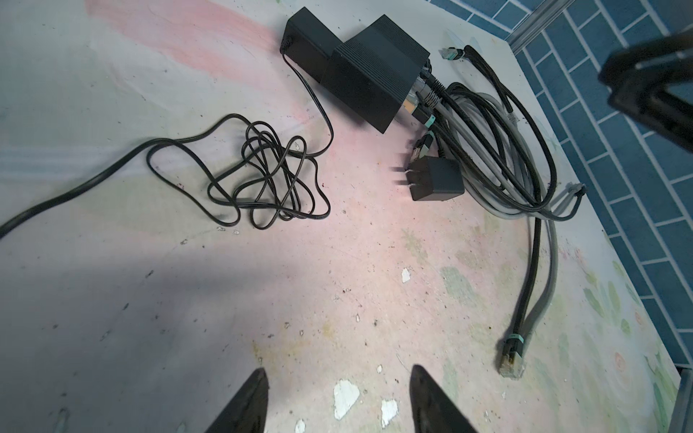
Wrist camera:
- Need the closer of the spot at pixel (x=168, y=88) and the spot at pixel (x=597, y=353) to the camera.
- the spot at pixel (x=168, y=88)
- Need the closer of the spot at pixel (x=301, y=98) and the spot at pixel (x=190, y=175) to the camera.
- the spot at pixel (x=190, y=175)
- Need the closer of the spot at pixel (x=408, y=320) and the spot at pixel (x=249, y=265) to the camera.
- the spot at pixel (x=249, y=265)
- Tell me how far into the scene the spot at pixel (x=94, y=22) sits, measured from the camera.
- 6.2 inches
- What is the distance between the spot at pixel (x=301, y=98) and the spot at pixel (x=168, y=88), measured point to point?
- 3.9 inches
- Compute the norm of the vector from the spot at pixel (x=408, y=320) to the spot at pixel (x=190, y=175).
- 7.3 inches
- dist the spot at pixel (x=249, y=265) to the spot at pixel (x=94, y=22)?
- 7.0 inches
